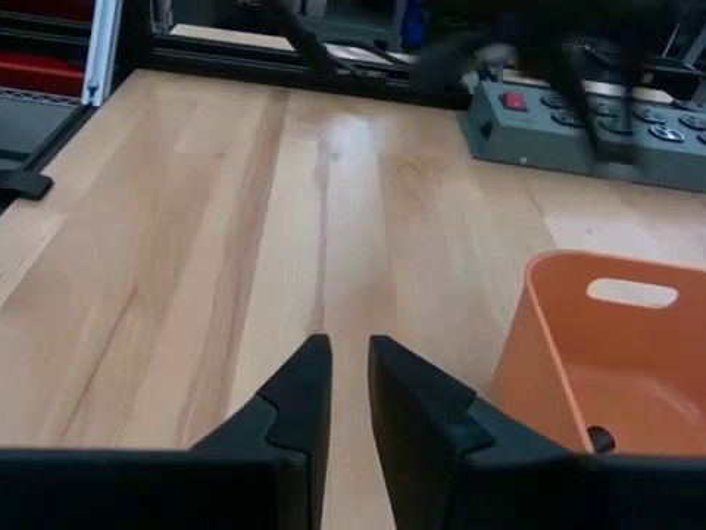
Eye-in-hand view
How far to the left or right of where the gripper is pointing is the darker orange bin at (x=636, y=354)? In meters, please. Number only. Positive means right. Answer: 0.171
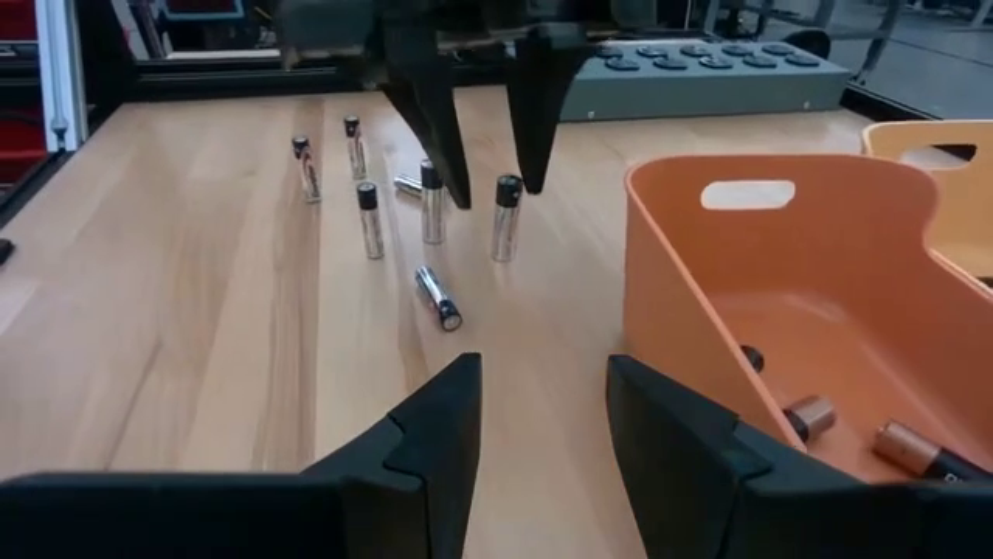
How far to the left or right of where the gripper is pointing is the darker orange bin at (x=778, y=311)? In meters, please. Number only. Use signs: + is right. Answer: 0.132
